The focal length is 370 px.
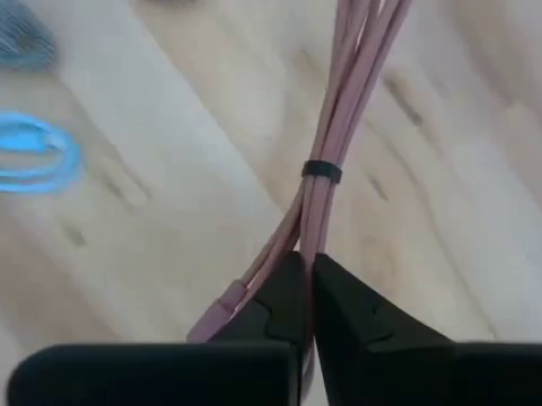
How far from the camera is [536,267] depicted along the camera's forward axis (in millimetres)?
194

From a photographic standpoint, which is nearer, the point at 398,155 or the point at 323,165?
the point at 323,165

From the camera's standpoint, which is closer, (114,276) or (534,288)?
(114,276)

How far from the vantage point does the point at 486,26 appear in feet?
0.615

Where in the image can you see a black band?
(324, 173)

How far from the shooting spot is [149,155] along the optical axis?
0.171 meters

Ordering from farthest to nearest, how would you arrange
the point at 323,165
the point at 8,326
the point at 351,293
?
the point at 8,326 > the point at 323,165 > the point at 351,293

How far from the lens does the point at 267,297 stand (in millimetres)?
77

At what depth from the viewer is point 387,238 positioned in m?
0.185

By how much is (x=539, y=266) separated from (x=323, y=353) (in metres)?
0.169

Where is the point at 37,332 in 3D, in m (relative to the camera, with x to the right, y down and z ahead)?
(-0.106, 0.059, 0.168)

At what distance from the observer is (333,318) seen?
7.6cm

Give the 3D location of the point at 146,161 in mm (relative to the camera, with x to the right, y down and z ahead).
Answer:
(-57, -19, 171)

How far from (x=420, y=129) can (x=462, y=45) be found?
0.157 ft

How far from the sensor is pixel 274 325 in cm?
6.5

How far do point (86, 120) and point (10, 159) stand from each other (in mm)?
36

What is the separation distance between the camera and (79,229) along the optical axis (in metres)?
0.168

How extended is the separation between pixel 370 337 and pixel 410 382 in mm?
17
